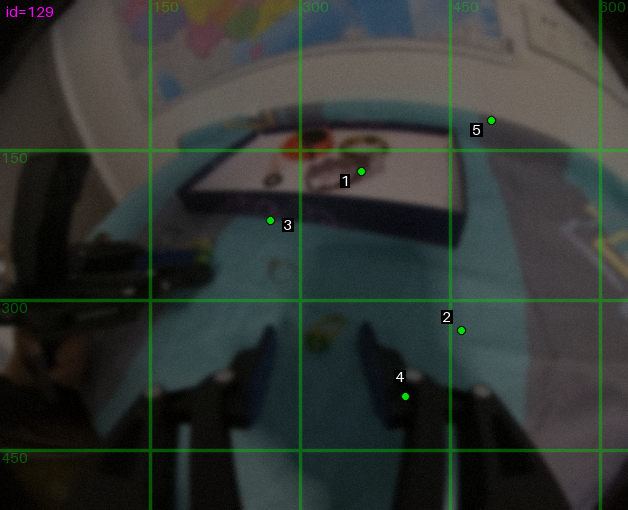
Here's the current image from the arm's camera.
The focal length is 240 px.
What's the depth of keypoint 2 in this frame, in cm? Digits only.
11
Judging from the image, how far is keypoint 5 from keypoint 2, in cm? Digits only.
33
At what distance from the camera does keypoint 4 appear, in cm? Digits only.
7
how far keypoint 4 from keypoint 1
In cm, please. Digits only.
20
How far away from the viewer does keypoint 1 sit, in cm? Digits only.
22
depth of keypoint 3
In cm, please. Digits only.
21
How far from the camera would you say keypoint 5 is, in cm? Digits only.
23
